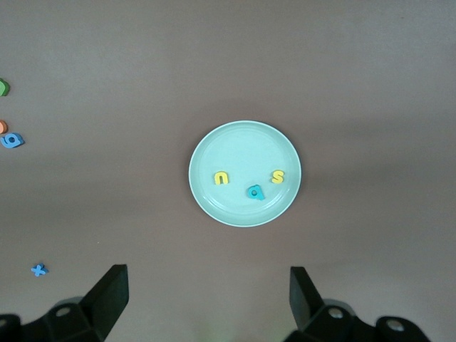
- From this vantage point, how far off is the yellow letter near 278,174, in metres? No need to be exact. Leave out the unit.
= 0.50
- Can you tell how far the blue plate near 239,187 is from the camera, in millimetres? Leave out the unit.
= 517
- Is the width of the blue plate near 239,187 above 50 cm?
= no
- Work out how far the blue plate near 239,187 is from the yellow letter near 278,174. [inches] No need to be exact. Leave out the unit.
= 3
